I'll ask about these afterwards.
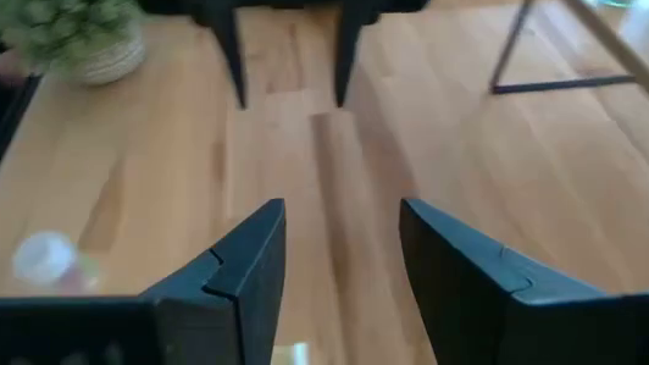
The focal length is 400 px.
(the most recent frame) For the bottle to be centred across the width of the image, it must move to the right.
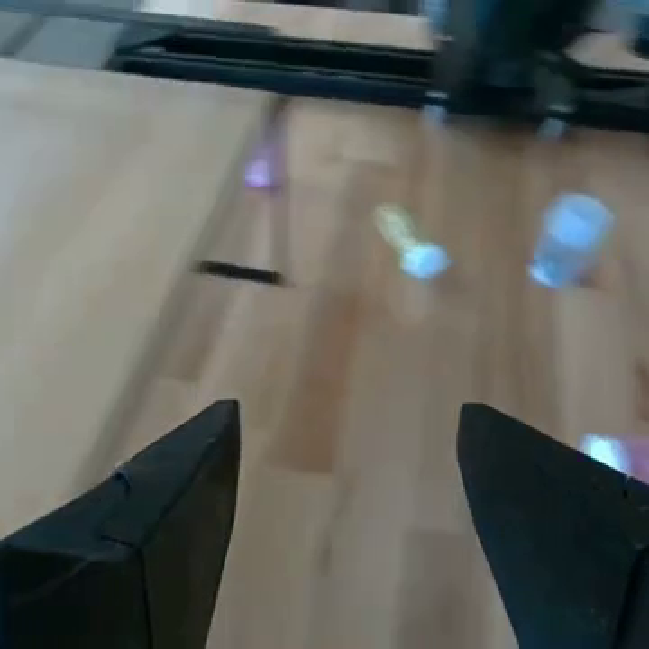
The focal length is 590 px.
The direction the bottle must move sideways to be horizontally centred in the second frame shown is left.
